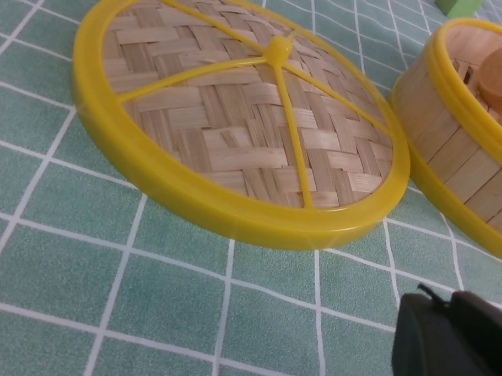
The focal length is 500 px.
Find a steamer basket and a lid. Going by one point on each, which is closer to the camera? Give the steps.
Steamer basket: pixel (474, 176), depth ≈ 31.1 cm
Lid: pixel (243, 126), depth ≈ 26.1 cm
Comparison: 26.1 < 31.1
Closer to the camera: lid
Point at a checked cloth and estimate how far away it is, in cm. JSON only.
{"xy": [28, 265], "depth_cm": 19.5}
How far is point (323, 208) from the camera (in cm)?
25.9
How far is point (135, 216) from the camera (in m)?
0.230
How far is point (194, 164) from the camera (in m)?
0.242
